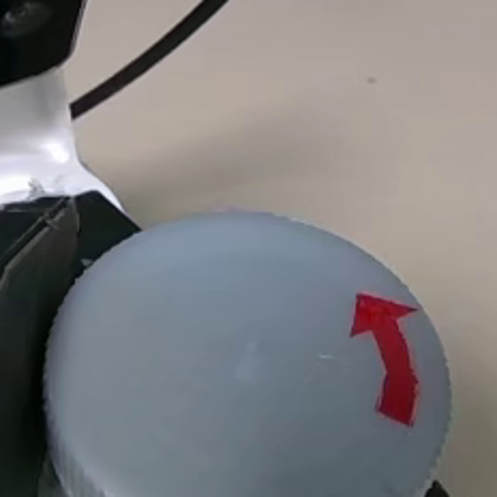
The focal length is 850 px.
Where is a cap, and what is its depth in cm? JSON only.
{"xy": [247, 384], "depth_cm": 10.3}
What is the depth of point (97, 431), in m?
0.097
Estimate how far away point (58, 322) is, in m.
0.108
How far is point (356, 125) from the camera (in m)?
0.426
